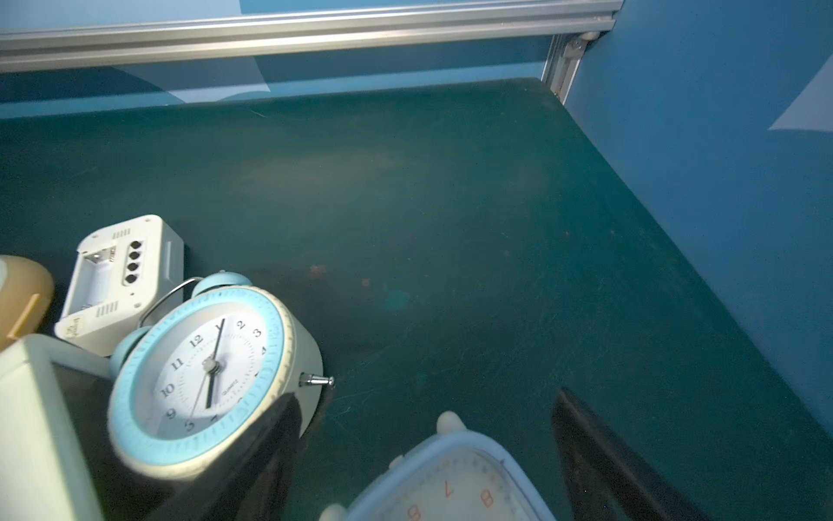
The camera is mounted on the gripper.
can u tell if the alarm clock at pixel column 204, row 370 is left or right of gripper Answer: Left
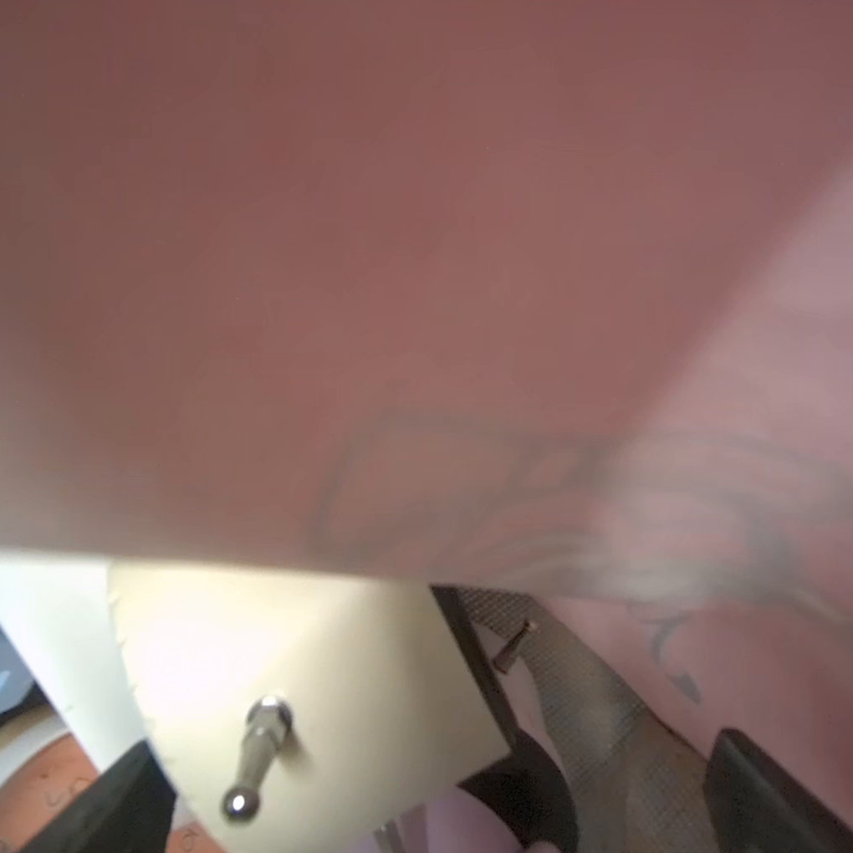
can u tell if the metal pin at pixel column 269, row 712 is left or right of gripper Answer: Left
